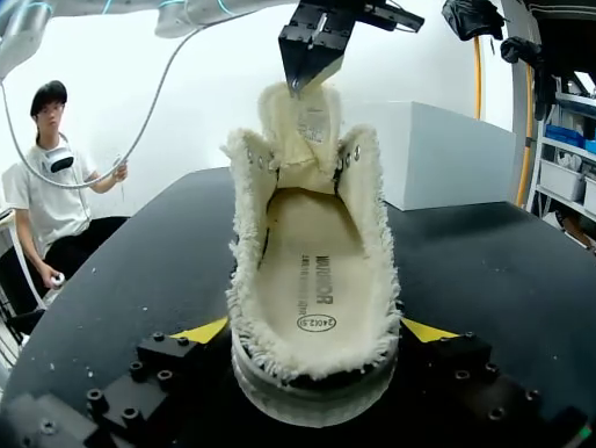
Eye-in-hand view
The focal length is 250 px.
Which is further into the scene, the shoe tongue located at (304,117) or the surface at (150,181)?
The surface at (150,181) sits farther back.
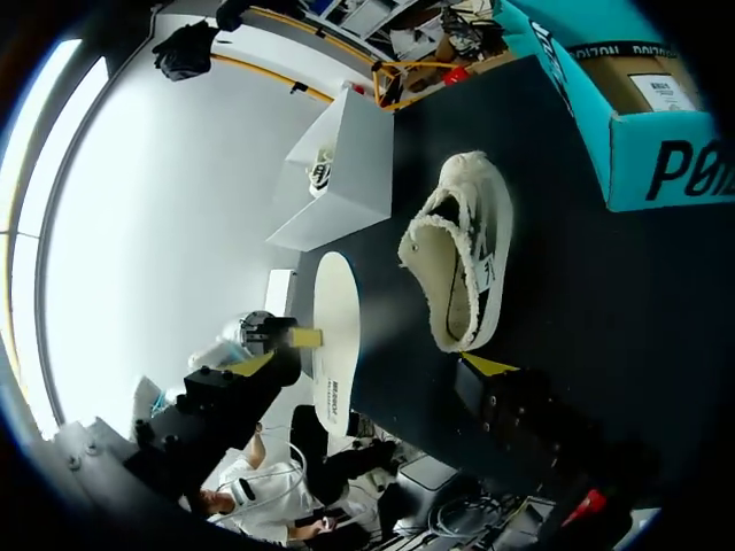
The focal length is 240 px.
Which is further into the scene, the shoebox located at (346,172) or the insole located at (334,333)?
The shoebox sits farther back.
